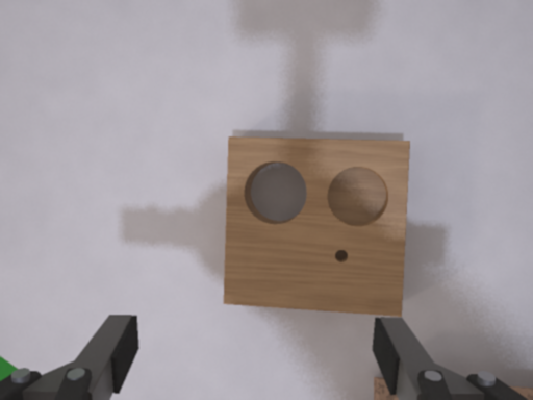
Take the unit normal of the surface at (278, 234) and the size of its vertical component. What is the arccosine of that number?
around 0°
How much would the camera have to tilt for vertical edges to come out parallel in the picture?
around 82°
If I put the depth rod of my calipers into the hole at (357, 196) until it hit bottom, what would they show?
around 9 millimeters
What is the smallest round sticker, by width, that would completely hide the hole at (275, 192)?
around 35 millimeters
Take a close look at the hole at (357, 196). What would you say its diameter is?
around 33 millimeters
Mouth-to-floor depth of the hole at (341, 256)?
around 7 millimeters
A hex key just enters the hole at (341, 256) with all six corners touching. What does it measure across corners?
around 7 millimeters
